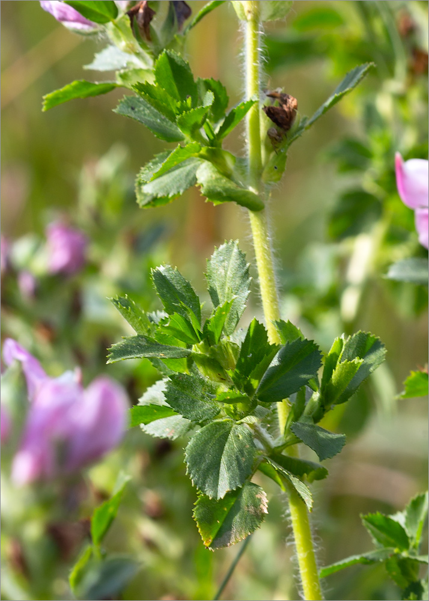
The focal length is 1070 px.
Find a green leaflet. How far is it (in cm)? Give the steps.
Pixel: (229, 282)
Opposite edges: (225, 242), (231, 333)
Span in pixels = sqrt((231 - 225)**2 + (333 - 242)**2) = 91 px
Real span ~ 1.4 cm
Distance = focal length * real span / span in pixels = 1070 * 1.4 / 91 = 16.5 cm
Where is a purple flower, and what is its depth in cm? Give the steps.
Pixel: (65, 249)
Opposite edges: (59, 222), (70, 274)
Span in pixels = sqrt((70 - 59)**2 + (274 - 222)**2) = 53 px
Real span ~ 1.3 cm
Distance = focal length * real span / span in pixels = 1070 * 1.3 / 53 = 26.2 cm
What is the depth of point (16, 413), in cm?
16.7
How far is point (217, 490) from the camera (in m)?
0.151
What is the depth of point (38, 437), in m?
0.165
